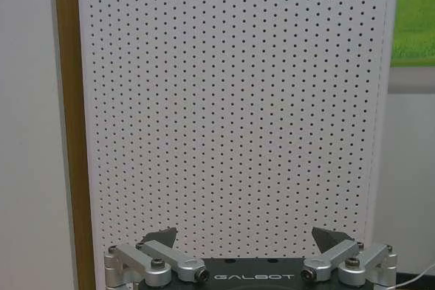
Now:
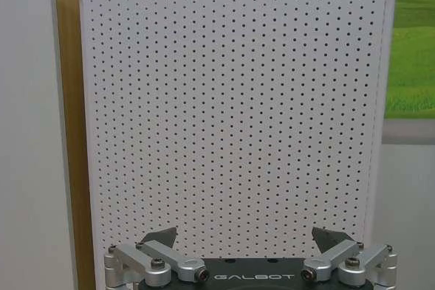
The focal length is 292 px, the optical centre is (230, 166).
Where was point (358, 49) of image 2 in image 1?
out of view
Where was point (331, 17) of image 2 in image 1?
out of view
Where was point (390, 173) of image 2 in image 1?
[395, 126]
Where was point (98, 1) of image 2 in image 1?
out of view
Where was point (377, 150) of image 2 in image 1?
[385, 62]
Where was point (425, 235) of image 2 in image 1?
[431, 189]
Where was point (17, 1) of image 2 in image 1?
out of view
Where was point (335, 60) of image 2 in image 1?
out of view
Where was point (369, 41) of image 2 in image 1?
out of view
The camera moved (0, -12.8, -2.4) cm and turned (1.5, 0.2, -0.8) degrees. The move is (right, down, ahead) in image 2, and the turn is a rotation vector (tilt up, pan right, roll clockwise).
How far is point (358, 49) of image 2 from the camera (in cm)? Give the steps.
Match in image 1: out of view, so can't triangulate
Depth by eye ≈ 46.9 cm
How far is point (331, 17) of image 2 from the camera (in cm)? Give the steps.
Match in image 1: out of view, so can't triangulate
Depth by eye ≈ 46.3 cm
